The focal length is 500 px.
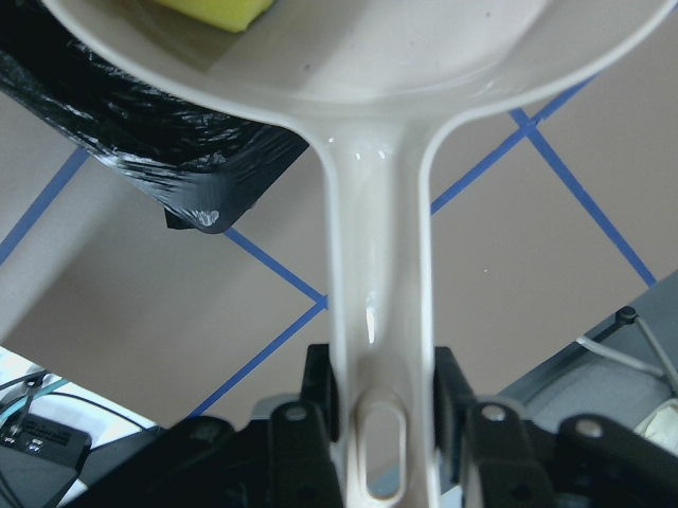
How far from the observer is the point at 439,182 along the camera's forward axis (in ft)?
1.40

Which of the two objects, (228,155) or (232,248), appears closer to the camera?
(228,155)

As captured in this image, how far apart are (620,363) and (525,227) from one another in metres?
0.91

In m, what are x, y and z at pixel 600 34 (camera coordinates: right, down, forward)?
(0.079, -0.068, 0.154)

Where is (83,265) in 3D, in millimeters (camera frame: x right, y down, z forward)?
(-229, 11, 427)

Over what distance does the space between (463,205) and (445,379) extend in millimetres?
324

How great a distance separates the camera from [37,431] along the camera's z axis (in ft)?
1.93

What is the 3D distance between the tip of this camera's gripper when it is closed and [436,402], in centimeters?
2.3

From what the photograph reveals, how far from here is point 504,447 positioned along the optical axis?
0.312 ft

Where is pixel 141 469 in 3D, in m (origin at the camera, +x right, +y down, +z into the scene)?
(-0.038, 0.040, 0.091)

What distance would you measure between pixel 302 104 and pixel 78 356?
0.42m

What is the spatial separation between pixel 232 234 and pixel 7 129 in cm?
18.1

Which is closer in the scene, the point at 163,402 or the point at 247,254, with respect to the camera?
the point at 247,254

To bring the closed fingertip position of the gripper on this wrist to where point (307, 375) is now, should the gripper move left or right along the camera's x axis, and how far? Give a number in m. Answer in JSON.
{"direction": "left", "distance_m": 0.022}

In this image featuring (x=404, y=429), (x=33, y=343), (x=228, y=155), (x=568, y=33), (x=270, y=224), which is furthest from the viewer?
(x=33, y=343)

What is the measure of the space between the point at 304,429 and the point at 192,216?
0.747ft

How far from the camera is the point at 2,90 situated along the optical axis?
0.858ft

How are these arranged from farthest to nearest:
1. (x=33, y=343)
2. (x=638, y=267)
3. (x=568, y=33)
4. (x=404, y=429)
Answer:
(x=638, y=267), (x=33, y=343), (x=568, y=33), (x=404, y=429)

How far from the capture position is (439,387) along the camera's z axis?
0.14 meters

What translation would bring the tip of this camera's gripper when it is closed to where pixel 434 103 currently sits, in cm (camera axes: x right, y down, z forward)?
(1.9, -9.1, 1.5)

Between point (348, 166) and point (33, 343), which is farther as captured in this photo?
point (33, 343)

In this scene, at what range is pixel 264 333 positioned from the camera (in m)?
0.49

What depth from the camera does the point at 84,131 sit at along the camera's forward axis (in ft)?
0.91

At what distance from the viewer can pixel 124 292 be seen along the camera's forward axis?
1.465 ft

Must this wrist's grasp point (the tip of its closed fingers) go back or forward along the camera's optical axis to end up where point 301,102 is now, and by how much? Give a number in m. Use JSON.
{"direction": "forward", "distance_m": 0.023}

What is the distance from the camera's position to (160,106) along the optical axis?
29.0 centimetres

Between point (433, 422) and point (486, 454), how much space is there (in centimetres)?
5.1
